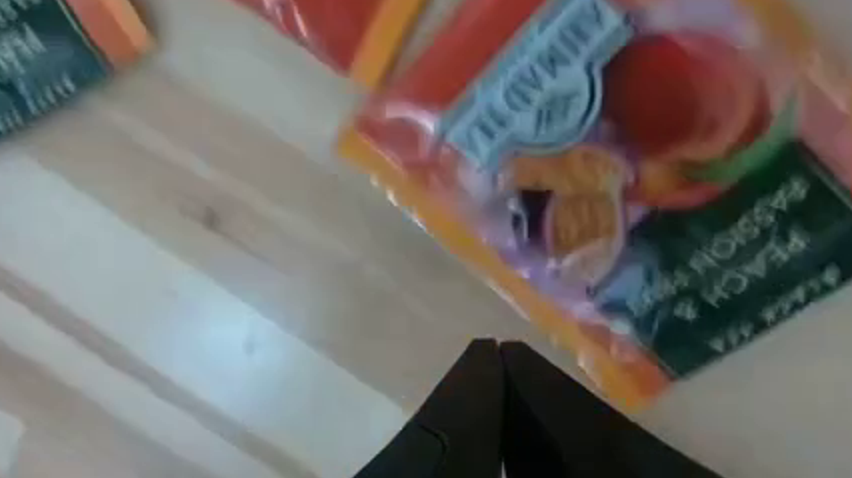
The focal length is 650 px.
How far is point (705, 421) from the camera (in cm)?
12.5
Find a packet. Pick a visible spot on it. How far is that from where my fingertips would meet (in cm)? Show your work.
Where the fingertips would meet: at (499, 360), depth ~ 10.9 cm
Packet: at (627, 139), depth ~ 9.9 cm
Ahead = object depth - fingertip depth = 9.9 - 10.9 = -1.0 cm
Right of the fingertips ~ 1.9 cm
Down from the fingertips ~ -3.5 cm
Straight-line distance = sqrt(ahead**2 + right**2 + down**2) = sqrt((-1.0)**2 + 1.9**2 + (-3.5)**2) = 4.1 cm
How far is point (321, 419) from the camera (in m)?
0.152
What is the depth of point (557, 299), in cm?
11.8
